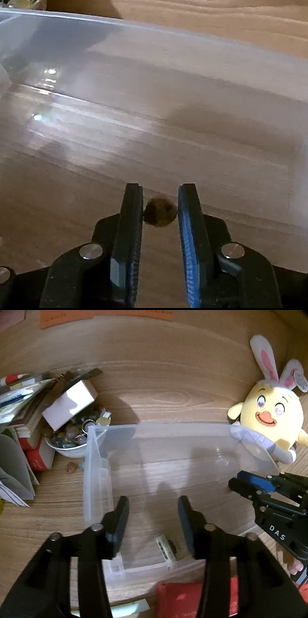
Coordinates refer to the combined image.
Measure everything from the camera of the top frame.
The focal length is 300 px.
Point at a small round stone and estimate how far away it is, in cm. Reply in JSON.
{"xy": [160, 211], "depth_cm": 12.5}
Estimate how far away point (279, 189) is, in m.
0.173
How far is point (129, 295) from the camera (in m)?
0.067
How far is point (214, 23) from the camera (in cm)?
25.7
